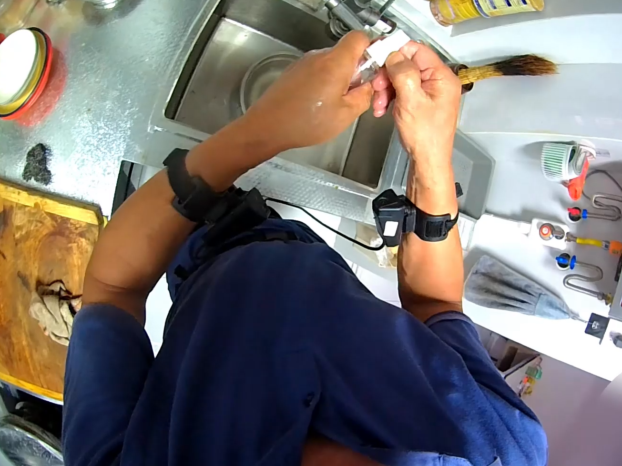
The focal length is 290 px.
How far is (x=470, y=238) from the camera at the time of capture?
0.921 metres

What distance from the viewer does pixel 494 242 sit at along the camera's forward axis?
2.703 feet

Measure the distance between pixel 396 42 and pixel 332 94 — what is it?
86mm

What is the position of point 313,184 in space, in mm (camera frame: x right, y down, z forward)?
(4, -110, 658)

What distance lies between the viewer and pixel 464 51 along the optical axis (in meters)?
0.676

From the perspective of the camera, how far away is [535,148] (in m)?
0.694

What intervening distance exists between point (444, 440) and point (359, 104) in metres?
0.283

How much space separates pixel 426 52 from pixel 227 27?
2.139 ft

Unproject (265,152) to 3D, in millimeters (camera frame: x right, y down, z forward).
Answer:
(-36, -61, 219)

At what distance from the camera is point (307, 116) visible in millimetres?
212

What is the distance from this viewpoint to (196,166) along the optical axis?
0.216 metres

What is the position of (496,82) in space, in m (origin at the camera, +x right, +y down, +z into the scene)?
(0.512, -0.435, 0.627)

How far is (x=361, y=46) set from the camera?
0.702ft

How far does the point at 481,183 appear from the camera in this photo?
0.865 metres

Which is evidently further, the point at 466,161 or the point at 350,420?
the point at 466,161

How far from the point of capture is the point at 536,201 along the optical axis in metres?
0.725

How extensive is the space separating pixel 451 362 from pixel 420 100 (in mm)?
236

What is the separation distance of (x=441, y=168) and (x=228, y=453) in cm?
29.9

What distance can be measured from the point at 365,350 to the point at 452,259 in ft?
0.571
